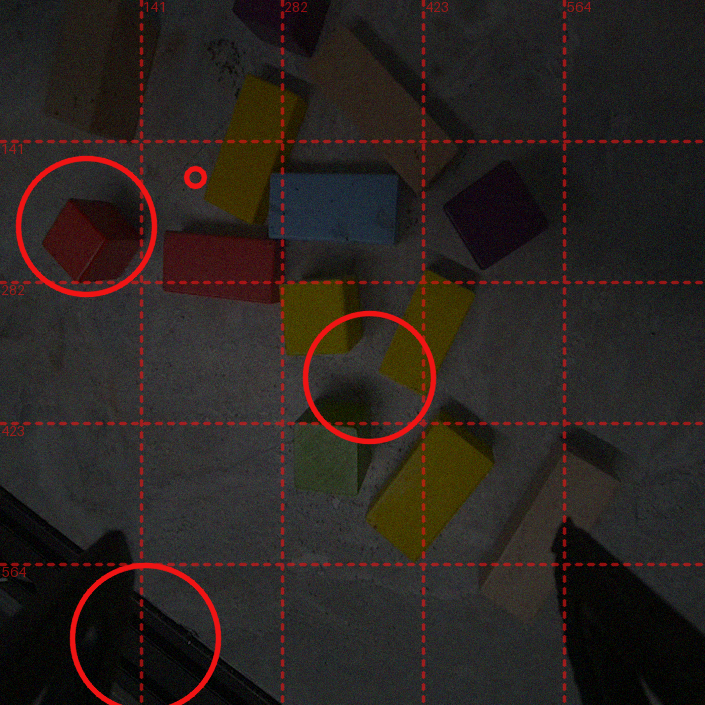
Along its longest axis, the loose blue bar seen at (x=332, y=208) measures 60 mm.
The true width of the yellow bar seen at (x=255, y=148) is 32 mm.
